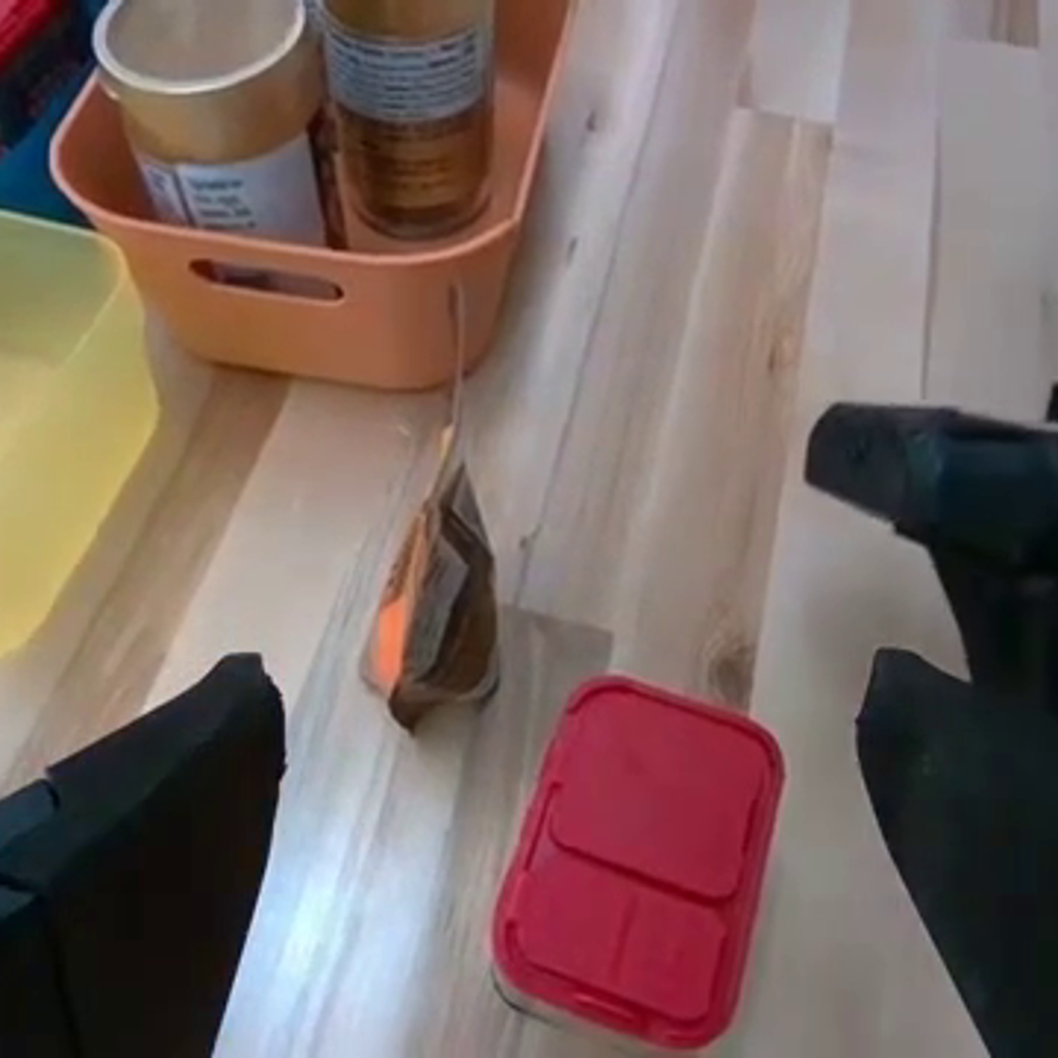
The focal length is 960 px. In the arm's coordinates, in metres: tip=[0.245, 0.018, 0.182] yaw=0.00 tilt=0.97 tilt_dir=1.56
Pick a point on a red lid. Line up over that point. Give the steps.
Red lid: at (645, 836)
Where the gripper would land: (528, 909)
Error right in the picture: about 0.024 m
Error up in the picture: about 0.014 m
Picture right, in the arm's axes = (cos(yaw), sin(yaw)) = (cos(0.00), sin(0.00)) = (1.000, 0.000)
Picture up, in the arm's axes = (-sin(yaw), cos(yaw)) = (0.000, 1.000)
Move = error right * picture right + error up * picture up = 0.024 * (1.000, 0.000) + 0.014 * (0.000, 1.000) = (0.024, 0.014) m
Target = tip + move = (0.245, 0.018) + (0.024, 0.014) = (0.269, 0.032) m
Length of the move = sqrt(0.024^2 + 0.014^2) = 0.028 m
Lined up already (within 0.02 m)? 0.028 >= 0.02, so no
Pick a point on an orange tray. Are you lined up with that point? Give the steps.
Orange tray: at (371, 336)
Where the gripper would land: (528, 909)
Error right in the picture: about -0.044 m
Error up in the picture: about 0.182 m
Picture right, in the arm's axes = (cos(yaw), sin(yaw)) = (cos(0.00), sin(0.00)) = (1.000, 0.000)
Picture up, in the arm's axes = (-sin(yaw), cos(yaw)) = (0.000, 1.000)
Move = error right * picture right + error up * picture up = -0.044 * (1.000, 0.000) + 0.182 * (0.000, 1.000) = (-0.044, 0.182) m
Target = tip + move = (0.245, 0.018) + (-0.044, 0.182) = (0.201, 0.200) m
Length of the move = sqrt((-0.044)^2 + 0.182^2) = 0.187 m
Lined up (within 0.02 m)? 0.187 >= 0.02, so no
